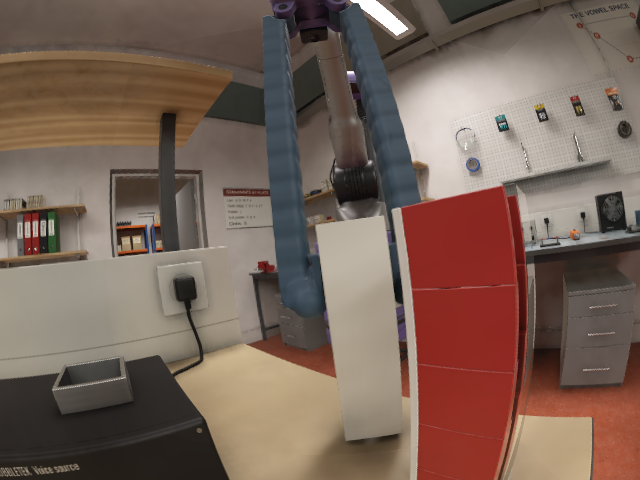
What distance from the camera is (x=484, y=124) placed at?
1.735 meters

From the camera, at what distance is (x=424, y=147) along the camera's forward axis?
2.177m

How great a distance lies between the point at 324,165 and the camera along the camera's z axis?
3.092m

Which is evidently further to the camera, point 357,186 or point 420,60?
point 420,60

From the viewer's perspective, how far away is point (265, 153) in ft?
11.755

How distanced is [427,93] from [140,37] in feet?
11.069

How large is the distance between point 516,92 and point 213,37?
340.8cm

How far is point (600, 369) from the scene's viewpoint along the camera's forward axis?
76.2 centimetres

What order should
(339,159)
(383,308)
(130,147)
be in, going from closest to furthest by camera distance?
(383,308)
(339,159)
(130,147)

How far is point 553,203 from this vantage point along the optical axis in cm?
143.6

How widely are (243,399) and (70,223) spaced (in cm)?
285.9

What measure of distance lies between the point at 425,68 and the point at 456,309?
2684 mm

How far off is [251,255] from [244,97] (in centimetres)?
219.5

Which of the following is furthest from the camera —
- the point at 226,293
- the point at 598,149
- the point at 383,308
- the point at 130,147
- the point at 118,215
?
the point at 118,215

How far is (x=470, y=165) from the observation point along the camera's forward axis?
1.875m

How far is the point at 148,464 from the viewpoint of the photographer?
95mm

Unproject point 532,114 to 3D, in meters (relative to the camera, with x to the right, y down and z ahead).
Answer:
(1.564, -0.924, 1.433)

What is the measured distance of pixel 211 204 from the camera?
2.986 m

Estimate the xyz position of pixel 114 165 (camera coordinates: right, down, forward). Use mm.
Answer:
(-2154, -781, 2226)

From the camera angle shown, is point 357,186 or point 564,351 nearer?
point 357,186

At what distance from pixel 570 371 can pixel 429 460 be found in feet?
5.558

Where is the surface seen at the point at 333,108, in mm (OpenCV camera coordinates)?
(38, -375, 717)

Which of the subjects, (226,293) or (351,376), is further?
(226,293)
